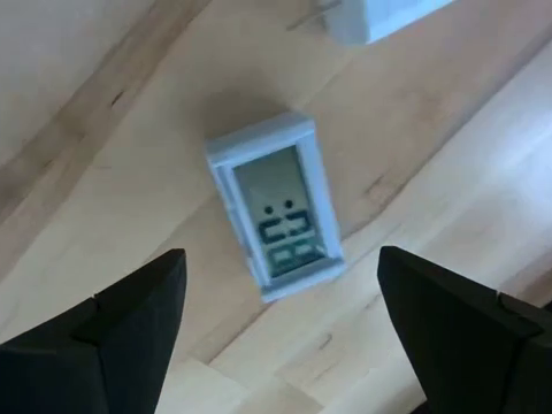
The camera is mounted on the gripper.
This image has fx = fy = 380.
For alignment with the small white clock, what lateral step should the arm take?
left: 0.4 centimetres

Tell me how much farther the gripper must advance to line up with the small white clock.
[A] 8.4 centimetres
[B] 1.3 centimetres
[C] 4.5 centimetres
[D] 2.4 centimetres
D

